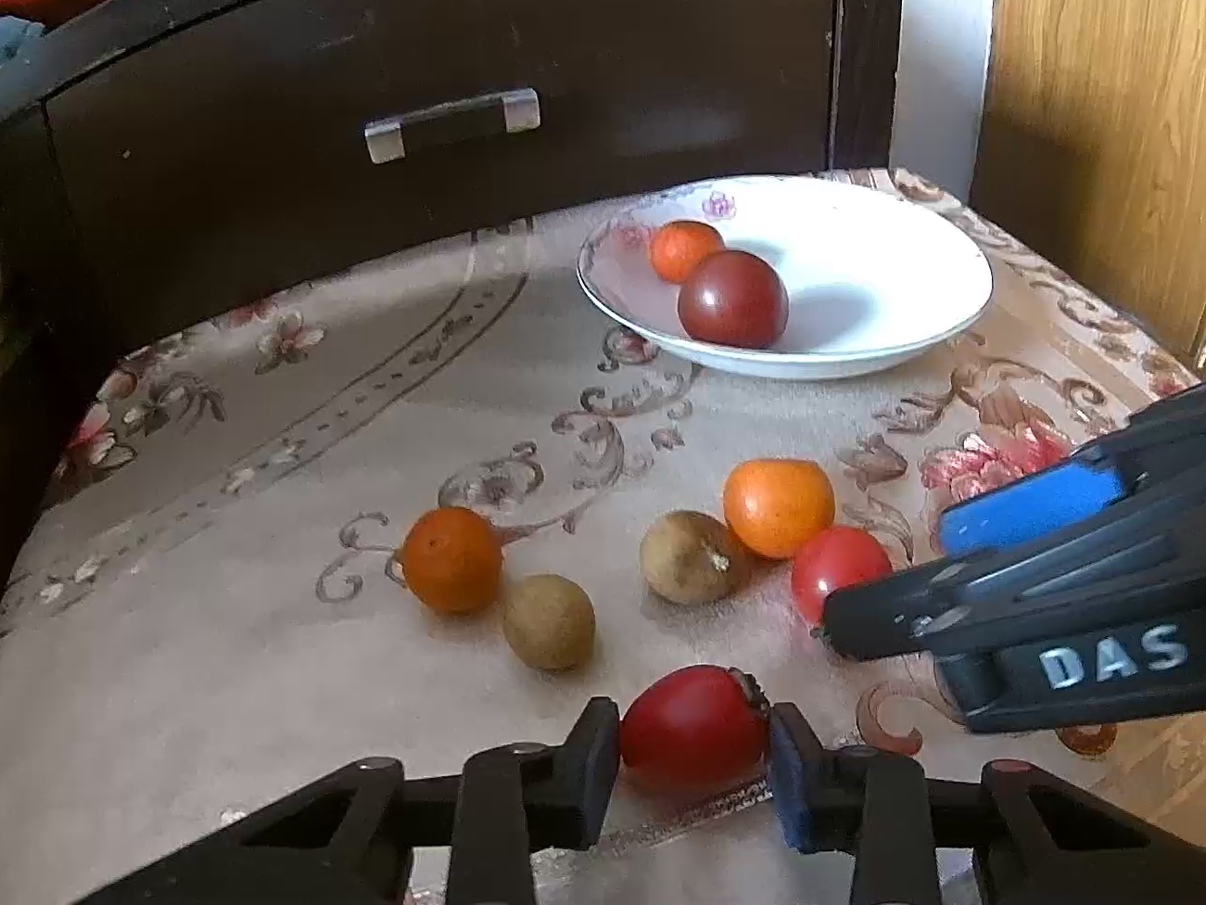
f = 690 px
(1) With the gripper opened to 6cm, will the brownish fruit @ [688, 557] fit between the fingers? Write 1 for yes and 0 for no.
Solution: 1
(2) The small orange fruit @ [451, 559] or the oblong red tomato, farther from camera? Tell me briefly.
Solution: The small orange fruit is further.
(3) Estimate the tan round fruit @ [549, 622]'s real width, not how big it looks in the image. Tell me briefly.
Solution: Probably around 2.6cm.
(4) How far is the larger orange fruit @ [779, 506] away from the small orange fruit @ [451, 559]? Tell me briefly.
Solution: Looks like 9.4cm.
